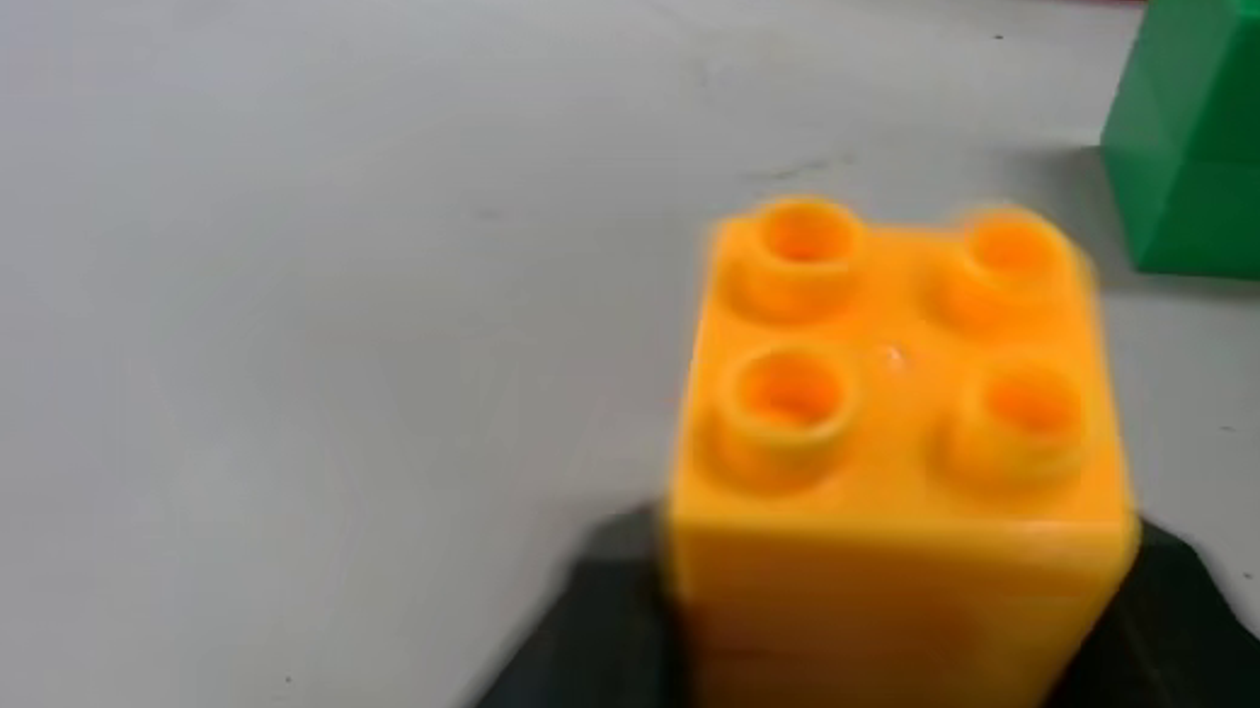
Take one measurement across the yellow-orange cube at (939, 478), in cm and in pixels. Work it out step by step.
Real size ≈ 3.4 cm
Endpoints: (676, 457), (1130, 494)
Size in the image = sqrt((1130 - 676)^2 + (494 - 457)^2) = 456 px
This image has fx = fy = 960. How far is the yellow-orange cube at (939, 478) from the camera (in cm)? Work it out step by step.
Depth = focal length * real size / size in the image = 960 * 3.4 / 456 = 7.2 cm
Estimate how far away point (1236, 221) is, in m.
0.13
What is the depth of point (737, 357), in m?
0.08
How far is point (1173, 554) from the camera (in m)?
0.08
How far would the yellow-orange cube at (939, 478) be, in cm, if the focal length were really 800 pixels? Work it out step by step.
Depth = focal length * real size / size in the image = 800 * 3.4 / 456 = 6.0 cm
